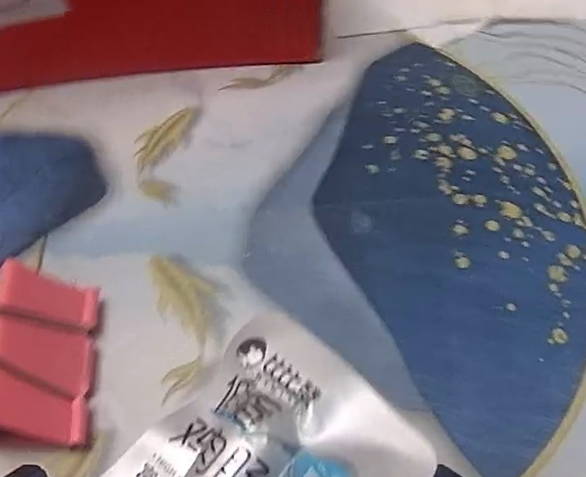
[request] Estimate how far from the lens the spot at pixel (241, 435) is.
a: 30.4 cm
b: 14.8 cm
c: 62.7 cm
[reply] b
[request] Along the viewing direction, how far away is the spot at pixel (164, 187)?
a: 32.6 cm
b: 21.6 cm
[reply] b
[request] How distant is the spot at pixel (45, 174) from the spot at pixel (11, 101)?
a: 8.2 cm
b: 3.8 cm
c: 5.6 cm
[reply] c
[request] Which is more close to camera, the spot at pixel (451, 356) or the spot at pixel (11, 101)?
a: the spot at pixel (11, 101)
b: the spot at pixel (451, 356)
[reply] b
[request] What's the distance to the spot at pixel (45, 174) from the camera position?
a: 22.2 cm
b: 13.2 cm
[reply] a
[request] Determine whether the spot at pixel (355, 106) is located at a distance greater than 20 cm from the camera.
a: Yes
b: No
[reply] a
